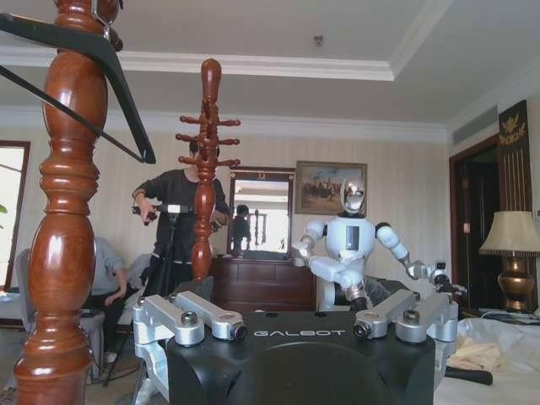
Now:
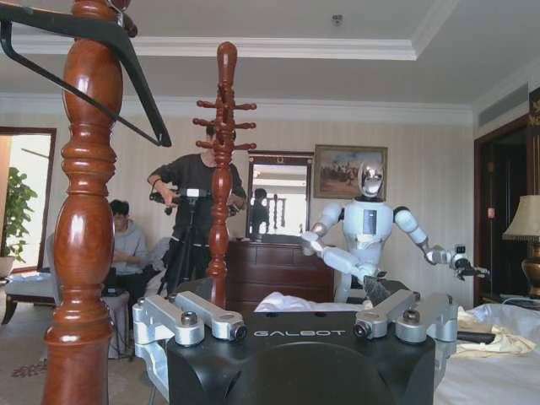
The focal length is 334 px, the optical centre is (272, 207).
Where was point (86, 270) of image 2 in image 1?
[64, 295]
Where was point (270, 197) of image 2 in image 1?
[251, 213]
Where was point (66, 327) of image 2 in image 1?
[39, 359]
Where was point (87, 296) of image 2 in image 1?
[64, 323]
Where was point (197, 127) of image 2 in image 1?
[180, 143]
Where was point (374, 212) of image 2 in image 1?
[356, 228]
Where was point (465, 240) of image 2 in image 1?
[443, 255]
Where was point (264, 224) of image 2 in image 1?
[245, 239]
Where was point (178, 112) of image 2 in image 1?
[160, 128]
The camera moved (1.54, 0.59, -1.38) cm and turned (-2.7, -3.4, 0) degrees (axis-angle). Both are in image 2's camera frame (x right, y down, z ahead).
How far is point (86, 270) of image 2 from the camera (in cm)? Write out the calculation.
Same point in image 1: (64, 295)
Lens distortion: small
Corrected for the turn = (64, 295) rotated by (2.7, 3.4, 0) degrees = (93, 276)
Disparity in x = 93 - 86 = 7 px, too small to triangulate
Estimated depth ≈ 47.2 cm
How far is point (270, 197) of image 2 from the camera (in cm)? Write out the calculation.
Same point in image 1: (251, 213)
Lens distortion: small
Corrected for the turn = (251, 213) rotated by (2.7, 3.4, 0) degrees = (271, 197)
Disparity in x = 271 - 270 = 1 px, too small to triangulate
Estimated depth ≈ 375.8 cm
